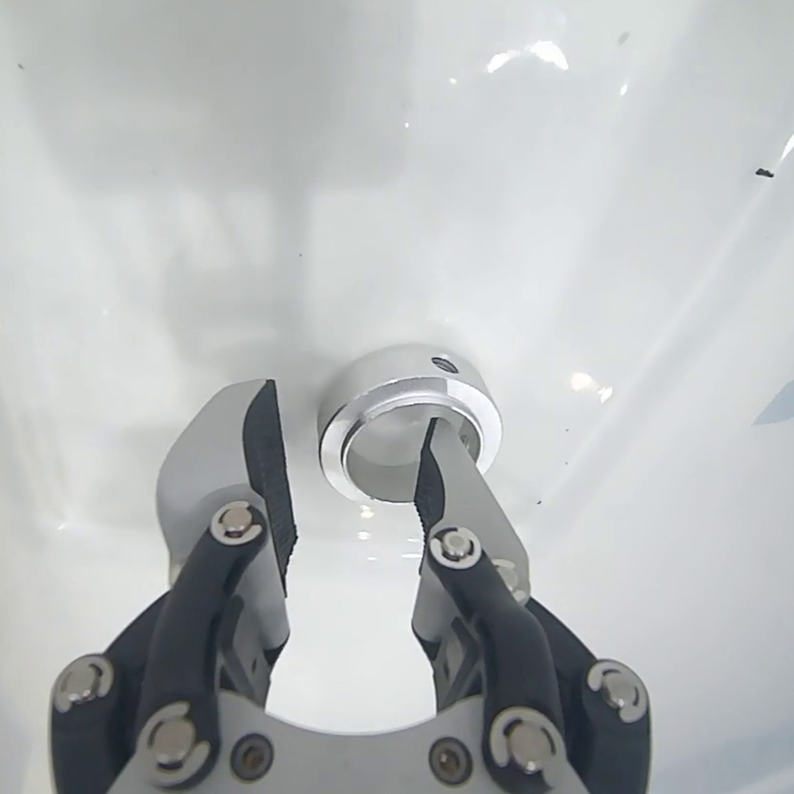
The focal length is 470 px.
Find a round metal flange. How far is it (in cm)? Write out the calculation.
Pixel: (377, 409)
Edge pixels: (320, 456), (485, 387)
Size in the image = √((485 − 320)² + (456 − 387)²) = 179 px
Actual size ≈ 4.6 cm
Distance from the camera = focal length × actual size ÷ size in the image = 470 × 4.6 ÷ 179 = 12.1 cm
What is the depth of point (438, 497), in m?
0.107
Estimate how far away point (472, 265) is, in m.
0.108
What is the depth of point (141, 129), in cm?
8.5
